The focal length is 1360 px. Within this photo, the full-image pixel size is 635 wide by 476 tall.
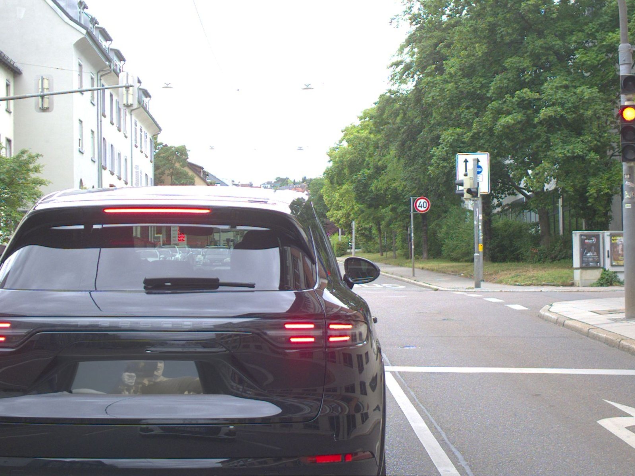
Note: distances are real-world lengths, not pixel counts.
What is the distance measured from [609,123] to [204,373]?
36835 mm

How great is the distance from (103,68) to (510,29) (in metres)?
36.0

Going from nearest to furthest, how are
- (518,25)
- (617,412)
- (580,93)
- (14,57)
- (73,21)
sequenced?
(617,412) < (580,93) < (518,25) < (14,57) < (73,21)

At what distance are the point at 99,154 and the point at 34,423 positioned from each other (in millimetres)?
68156

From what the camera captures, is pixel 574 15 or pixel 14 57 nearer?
pixel 574 15

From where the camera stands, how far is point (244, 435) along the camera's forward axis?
17.6ft

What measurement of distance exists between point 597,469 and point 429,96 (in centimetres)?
4555

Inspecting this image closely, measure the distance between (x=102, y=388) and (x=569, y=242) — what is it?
47225mm

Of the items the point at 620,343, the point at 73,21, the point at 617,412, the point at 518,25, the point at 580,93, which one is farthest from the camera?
the point at 73,21

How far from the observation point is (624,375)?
545 inches

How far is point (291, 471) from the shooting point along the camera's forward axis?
5282 mm

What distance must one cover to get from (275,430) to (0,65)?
5959 cm

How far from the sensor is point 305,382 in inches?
212

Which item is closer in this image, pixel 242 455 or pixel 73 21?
pixel 242 455

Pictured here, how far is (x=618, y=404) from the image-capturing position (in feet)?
38.0

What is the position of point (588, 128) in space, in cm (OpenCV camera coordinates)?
(876, -350, 4396)

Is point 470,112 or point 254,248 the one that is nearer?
point 254,248

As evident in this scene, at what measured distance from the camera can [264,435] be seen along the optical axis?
536 centimetres

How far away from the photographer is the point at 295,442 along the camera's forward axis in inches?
210

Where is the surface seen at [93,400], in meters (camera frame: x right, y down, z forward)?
(-0.87, 0.63, 5.28)

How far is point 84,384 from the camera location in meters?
4.98

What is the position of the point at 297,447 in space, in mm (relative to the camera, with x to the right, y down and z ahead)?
(-78, 801, 5245)

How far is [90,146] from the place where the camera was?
228 feet
